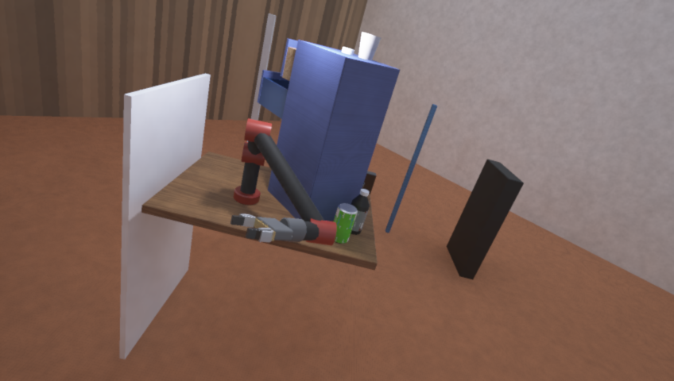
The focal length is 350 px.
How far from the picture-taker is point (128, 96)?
0.936m

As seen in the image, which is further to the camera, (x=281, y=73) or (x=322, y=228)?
(x=281, y=73)

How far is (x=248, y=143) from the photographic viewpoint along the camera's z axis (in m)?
1.154

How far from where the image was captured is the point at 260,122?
3.654ft

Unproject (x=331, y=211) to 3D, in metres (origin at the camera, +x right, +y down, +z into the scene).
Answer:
(-0.019, 0.076, 1.272)

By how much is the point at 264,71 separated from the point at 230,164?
0.417m

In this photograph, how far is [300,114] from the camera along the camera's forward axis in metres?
1.179

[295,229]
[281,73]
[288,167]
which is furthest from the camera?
[281,73]

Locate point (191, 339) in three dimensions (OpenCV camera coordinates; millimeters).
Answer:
(-611, 628, 1490)

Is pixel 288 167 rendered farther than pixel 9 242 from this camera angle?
No

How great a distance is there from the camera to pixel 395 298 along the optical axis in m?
2.082

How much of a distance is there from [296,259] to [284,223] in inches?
50.22

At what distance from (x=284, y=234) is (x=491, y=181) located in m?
1.905

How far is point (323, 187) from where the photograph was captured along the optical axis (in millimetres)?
1185

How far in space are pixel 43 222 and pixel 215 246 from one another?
34.96 inches

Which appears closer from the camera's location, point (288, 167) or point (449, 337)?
point (288, 167)

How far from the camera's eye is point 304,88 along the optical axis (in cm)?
115.2

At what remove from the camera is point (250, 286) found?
1863 mm

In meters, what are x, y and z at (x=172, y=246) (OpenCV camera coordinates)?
(-0.713, 0.244, 1.536)

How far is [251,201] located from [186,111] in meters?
0.426

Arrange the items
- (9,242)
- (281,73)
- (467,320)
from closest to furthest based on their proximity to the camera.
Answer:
(281,73), (9,242), (467,320)

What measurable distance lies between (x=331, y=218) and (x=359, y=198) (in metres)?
0.147

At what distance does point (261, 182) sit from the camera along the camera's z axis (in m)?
1.426
